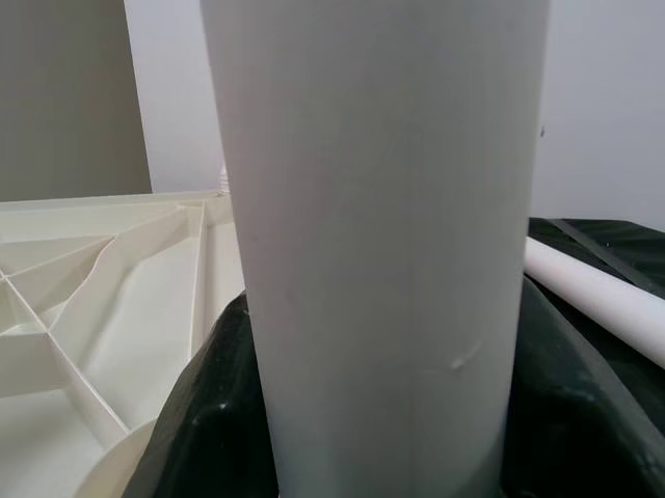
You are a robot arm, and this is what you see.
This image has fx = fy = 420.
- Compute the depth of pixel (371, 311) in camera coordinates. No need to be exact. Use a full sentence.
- Relative to the camera, pixel (371, 311) sits at a depth of 5 centimetres.
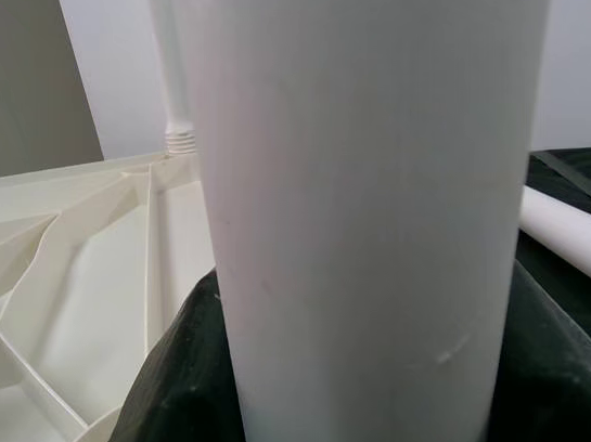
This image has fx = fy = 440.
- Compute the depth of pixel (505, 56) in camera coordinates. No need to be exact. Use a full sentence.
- Relative to the camera, pixel (505, 56) sits at a depth of 5 centimetres.
